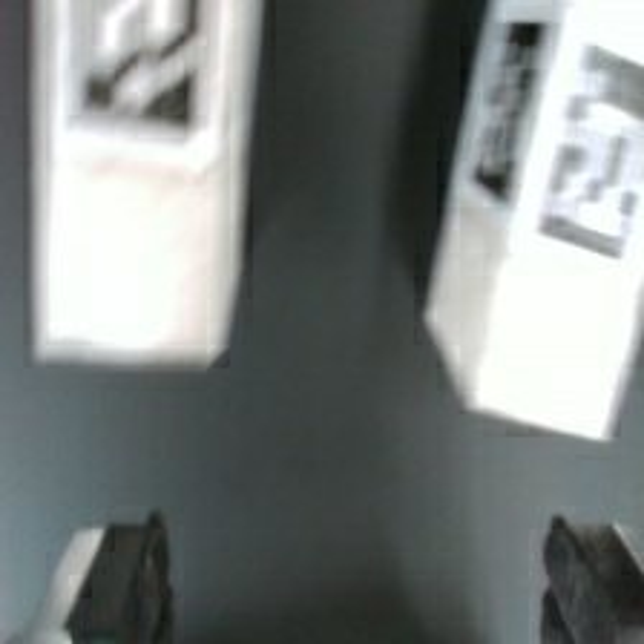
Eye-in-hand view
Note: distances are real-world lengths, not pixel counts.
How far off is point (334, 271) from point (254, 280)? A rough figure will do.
Around 2 cm.
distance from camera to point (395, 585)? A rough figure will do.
It's 13 cm away.
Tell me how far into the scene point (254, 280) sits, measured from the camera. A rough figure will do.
11 cm from the camera.
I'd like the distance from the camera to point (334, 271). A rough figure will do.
I'd estimate 11 cm.
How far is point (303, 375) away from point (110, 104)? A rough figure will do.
Roughly 6 cm in a straight line.
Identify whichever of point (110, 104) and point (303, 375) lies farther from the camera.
The more distant is point (303, 375).
